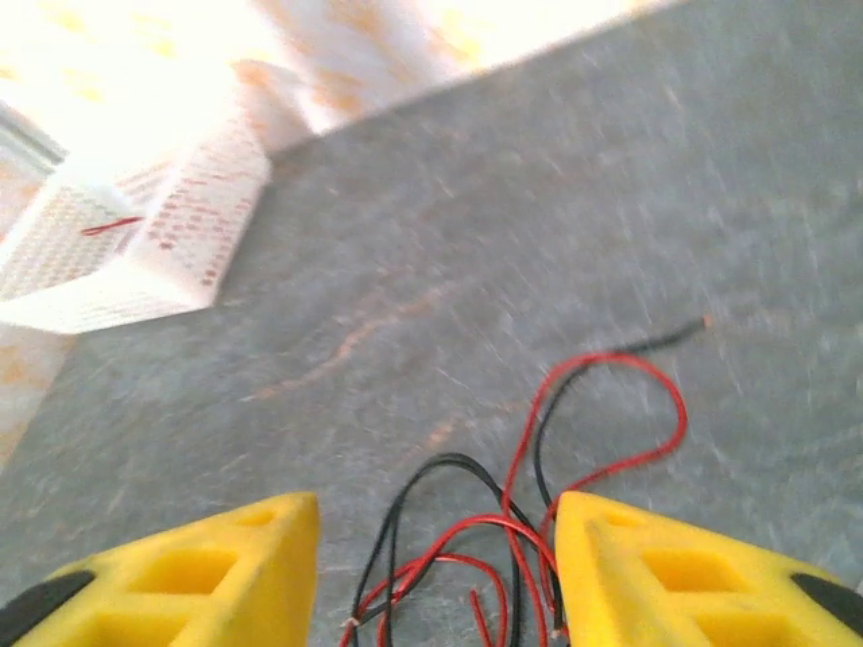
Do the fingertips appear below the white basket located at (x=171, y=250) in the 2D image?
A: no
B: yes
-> B
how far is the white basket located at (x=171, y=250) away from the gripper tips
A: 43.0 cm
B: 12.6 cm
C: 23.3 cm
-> A
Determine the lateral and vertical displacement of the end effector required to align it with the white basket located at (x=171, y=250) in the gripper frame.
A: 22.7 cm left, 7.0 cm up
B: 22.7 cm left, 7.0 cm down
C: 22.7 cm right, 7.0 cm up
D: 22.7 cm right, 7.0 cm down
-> B
